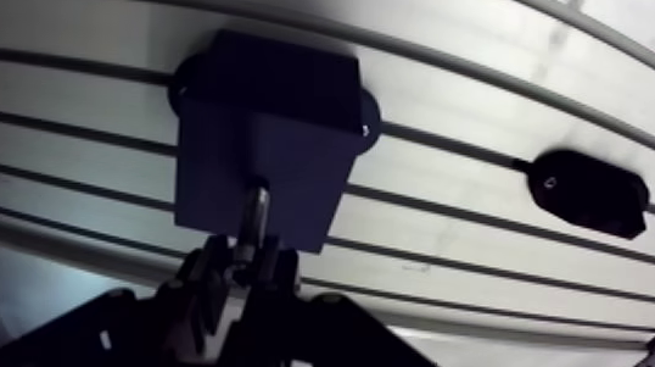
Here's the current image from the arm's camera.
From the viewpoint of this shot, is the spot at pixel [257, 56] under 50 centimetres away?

yes

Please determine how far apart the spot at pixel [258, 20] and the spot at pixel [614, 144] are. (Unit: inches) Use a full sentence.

Measured in 3D, the distance from the spot at pixel [258, 20] to the spot at pixel [614, 144] is 9.0 inches.

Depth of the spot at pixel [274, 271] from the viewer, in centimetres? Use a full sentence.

The spot at pixel [274, 271] appears at a camera distance of 15.2 centimetres.

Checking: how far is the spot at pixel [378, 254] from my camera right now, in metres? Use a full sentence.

The distance from the camera to the spot at pixel [378, 254] is 0.334 metres.

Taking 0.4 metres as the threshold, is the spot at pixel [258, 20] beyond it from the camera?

no

